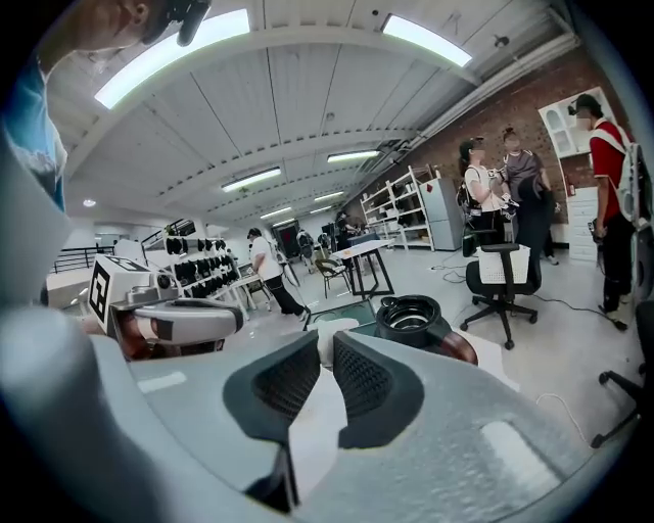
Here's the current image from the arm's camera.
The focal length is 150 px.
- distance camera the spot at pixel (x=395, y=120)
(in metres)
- 2.214 m.
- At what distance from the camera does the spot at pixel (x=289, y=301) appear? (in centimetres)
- 209.1 cm.
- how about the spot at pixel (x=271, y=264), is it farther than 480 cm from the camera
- No.
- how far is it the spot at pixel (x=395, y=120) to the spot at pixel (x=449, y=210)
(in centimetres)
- 199.5 cm.
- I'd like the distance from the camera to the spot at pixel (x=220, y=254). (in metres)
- 3.284 m.
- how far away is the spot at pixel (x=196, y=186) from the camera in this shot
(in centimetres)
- 216.9 cm.
